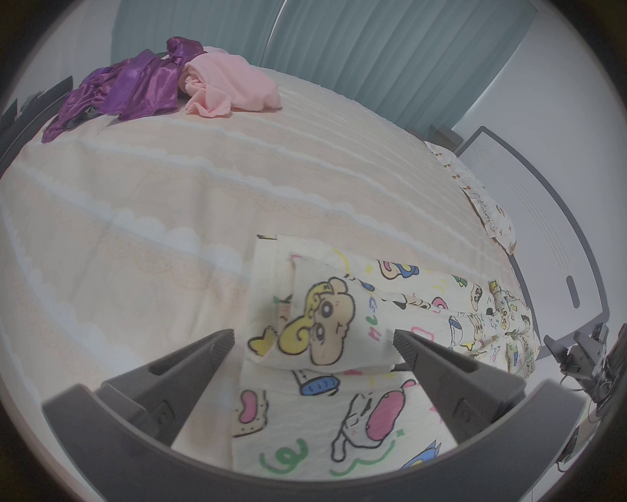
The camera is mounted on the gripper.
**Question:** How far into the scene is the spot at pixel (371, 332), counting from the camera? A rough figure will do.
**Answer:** About 9 centimeters from the camera.

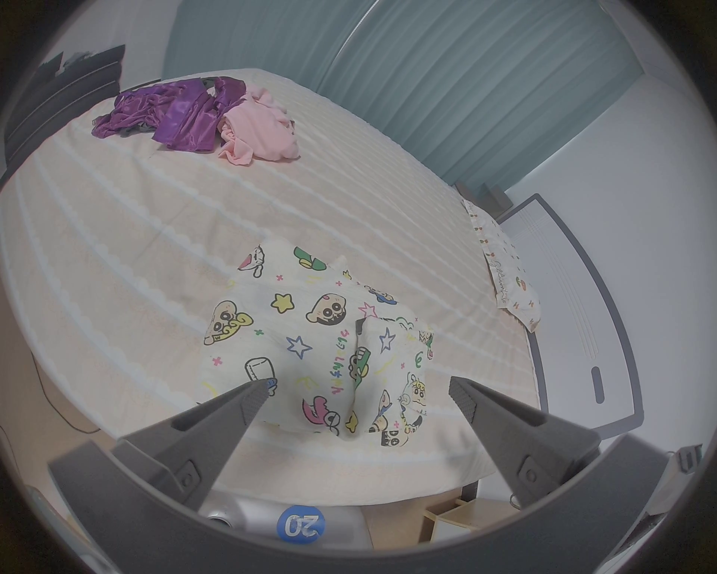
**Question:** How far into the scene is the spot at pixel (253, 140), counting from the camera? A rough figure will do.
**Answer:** About 29 centimeters from the camera.

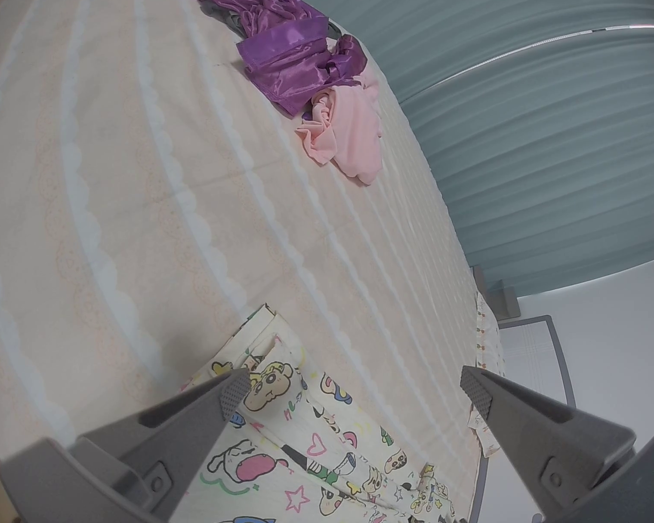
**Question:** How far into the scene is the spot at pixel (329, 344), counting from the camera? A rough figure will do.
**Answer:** About 23 centimeters from the camera.

